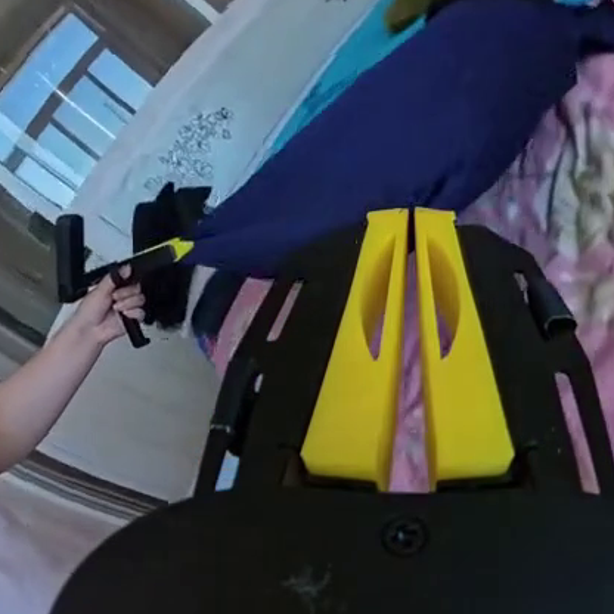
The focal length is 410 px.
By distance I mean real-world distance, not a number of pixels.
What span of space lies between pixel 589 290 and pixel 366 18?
68.69 inches

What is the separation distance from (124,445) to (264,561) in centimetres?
190.6

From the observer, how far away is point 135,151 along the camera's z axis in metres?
1.404

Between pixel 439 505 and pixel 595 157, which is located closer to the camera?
pixel 439 505

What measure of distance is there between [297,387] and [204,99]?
63.65 inches

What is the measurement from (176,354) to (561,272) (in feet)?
5.169

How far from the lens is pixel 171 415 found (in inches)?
68.89

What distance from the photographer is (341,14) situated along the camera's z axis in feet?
4.999

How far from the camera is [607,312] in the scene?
30.2cm

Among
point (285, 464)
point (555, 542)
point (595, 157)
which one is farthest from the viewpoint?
point (595, 157)

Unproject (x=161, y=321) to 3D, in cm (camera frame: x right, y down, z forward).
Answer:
(-36.2, 4.4, 102.8)

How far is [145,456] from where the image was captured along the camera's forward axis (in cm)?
174.1

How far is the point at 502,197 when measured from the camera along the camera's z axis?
0.486m

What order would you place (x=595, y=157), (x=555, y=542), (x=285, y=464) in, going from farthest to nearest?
1. (x=595, y=157)
2. (x=285, y=464)
3. (x=555, y=542)

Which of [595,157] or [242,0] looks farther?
[242,0]

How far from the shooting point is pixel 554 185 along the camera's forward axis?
41.9 cm

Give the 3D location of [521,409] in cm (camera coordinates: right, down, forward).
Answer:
(3.6, 1.9, 6.5)

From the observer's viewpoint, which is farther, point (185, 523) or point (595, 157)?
point (595, 157)

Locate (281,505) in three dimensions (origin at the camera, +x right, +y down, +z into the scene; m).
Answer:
(-0.005, 0.028, 0.057)

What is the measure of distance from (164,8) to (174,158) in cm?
72.5

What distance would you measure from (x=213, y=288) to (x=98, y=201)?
26.82 inches

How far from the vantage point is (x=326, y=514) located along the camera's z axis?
0.055 m

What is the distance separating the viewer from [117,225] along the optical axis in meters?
1.432
